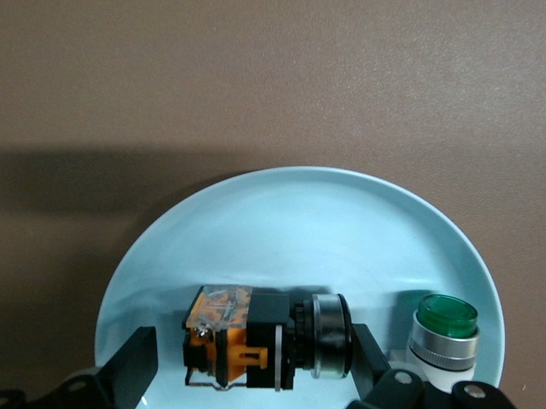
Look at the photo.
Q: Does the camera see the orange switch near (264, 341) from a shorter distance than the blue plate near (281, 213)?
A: Yep
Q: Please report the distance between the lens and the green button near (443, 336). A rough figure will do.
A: 14 cm, roughly.
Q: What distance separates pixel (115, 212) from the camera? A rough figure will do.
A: Around 15 cm.
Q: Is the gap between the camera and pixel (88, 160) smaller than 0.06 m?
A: Nope
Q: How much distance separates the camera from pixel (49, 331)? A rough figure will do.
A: I'd say 16 cm.
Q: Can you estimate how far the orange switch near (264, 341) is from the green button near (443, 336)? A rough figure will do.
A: roughly 8 cm
